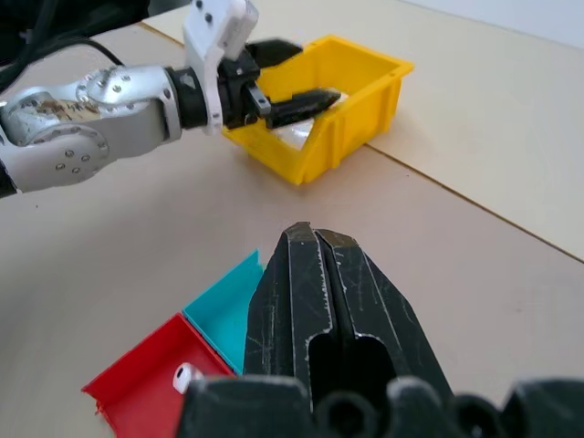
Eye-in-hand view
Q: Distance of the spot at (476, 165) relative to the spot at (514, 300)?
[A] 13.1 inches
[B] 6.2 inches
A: B
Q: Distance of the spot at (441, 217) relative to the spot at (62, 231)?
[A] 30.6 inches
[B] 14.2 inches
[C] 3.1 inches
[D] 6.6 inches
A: B
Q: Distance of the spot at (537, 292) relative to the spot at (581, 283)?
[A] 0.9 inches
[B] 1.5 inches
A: B
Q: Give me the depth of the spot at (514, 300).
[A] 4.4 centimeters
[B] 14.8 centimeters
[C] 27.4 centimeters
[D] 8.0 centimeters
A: C
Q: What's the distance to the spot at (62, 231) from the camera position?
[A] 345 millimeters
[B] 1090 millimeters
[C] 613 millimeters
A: A
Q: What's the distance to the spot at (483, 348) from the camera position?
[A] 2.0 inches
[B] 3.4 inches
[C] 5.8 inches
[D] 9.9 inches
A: D
